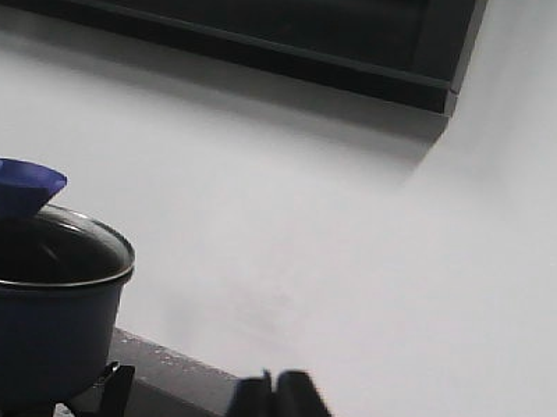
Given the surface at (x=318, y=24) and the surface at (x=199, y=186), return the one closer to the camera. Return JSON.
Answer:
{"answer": "surface at (x=318, y=24)"}
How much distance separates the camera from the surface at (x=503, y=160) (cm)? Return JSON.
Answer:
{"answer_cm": 59.5}
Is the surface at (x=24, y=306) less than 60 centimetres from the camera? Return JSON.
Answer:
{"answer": true}
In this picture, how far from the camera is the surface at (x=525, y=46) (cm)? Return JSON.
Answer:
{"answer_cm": 58.2}
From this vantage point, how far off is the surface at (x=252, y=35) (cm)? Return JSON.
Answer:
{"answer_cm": 62.2}
